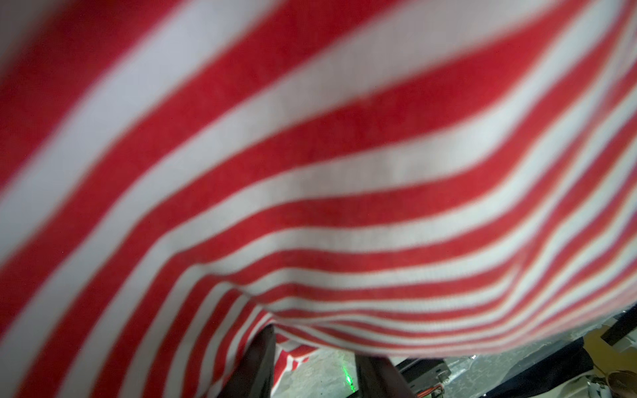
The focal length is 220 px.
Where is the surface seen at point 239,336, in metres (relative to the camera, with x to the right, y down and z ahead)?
(-0.026, 0.043, 0.076)

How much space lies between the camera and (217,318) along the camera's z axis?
0.07 m

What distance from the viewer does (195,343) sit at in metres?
0.07

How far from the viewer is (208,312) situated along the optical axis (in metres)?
0.07

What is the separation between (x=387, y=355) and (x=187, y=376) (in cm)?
6.5

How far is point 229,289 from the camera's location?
7.1 cm

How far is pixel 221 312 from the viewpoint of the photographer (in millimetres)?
71

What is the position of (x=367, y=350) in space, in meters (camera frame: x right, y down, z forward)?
(0.017, 0.046, 0.074)

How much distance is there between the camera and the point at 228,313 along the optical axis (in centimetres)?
7.3

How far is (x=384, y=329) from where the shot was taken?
70mm

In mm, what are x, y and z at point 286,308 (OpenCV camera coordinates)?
(-10, 34, 77)

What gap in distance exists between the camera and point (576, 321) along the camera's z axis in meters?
0.07

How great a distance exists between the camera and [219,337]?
0.236 ft
